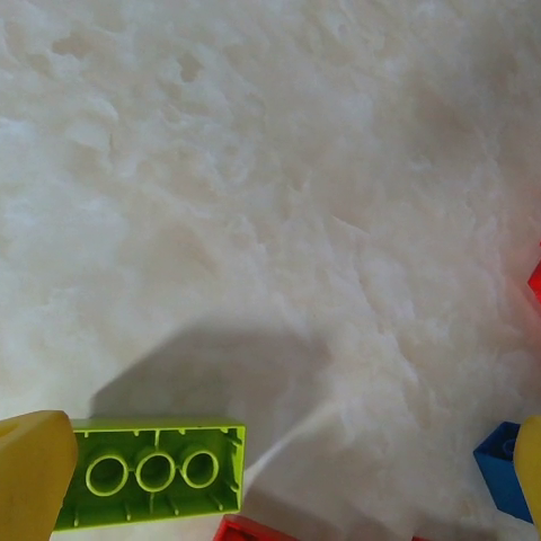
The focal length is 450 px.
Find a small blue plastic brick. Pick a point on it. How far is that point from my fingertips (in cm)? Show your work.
Where the fingertips would meet: at (295, 436), depth ≈ 9.4 cm
Small blue plastic brick: at (493, 455), depth ≈ 24.0 cm
Forward = object depth − fingertip depth = 24.0 − 9.4 = 14.6 cm
Right of the fingertips ≈ 11.0 cm
Down from the fingertips ≈ 6.5 cm
Distance = √(forward² + right² + down²) = √(14.6² + 11.0² + 6.5²) = 19.4 cm
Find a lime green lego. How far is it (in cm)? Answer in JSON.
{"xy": [144, 470], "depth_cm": 15.7}
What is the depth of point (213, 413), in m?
0.187
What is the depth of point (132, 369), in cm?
17.5
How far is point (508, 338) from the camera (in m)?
0.272
